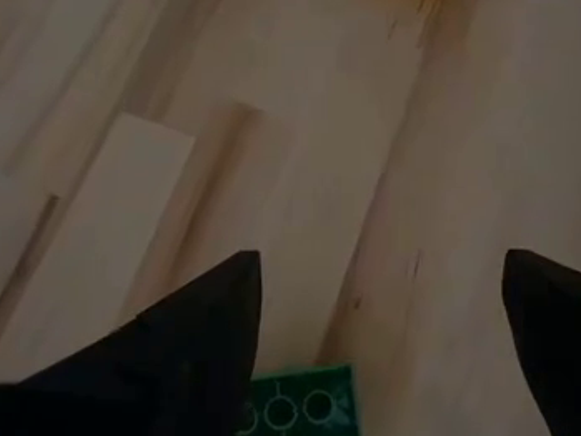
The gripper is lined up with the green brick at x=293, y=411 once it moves 2.9 centimeters to the left and 10.8 centimeters down.
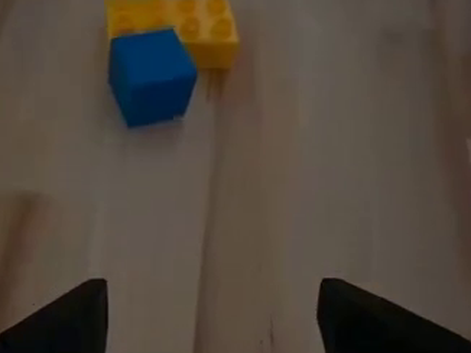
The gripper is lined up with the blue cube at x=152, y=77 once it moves 2.1 centimeters to the left and 4.6 centimeters up.
